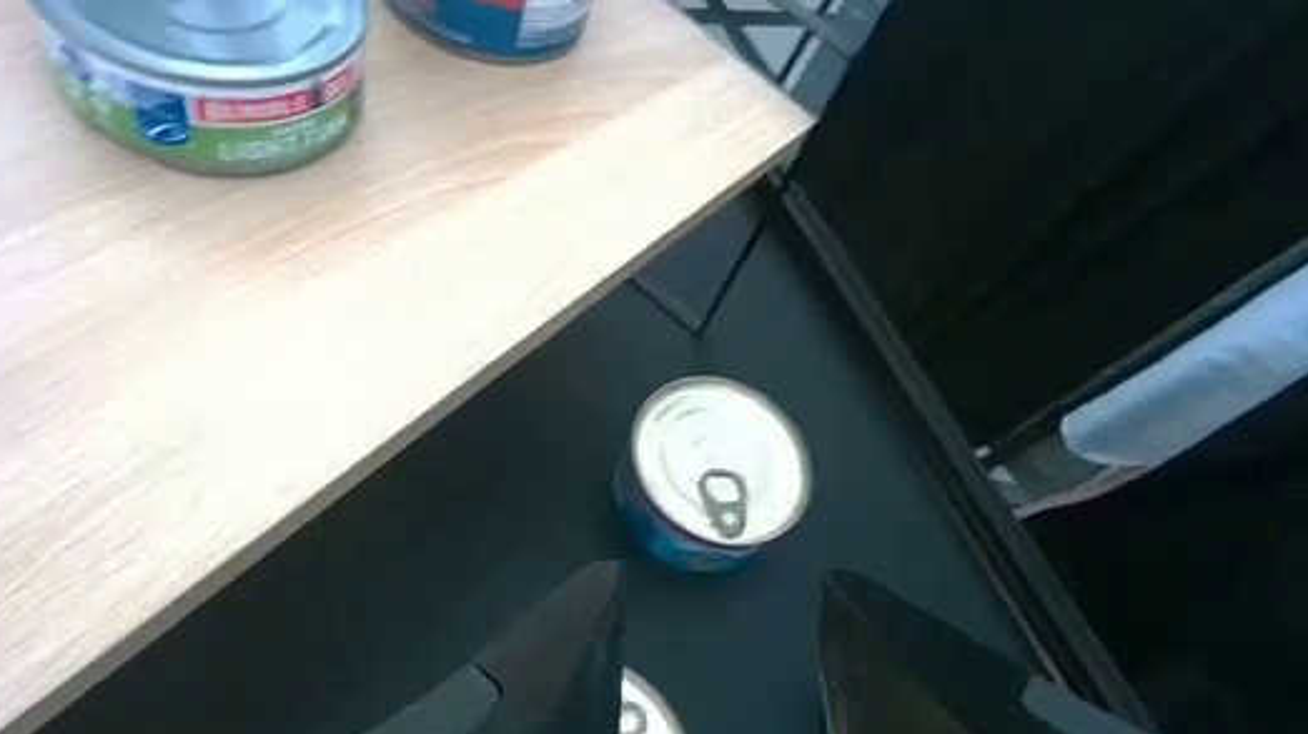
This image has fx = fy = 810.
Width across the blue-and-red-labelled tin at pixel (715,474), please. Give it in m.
0.091 meters.
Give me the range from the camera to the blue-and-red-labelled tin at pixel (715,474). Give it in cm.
36.4 centimeters.
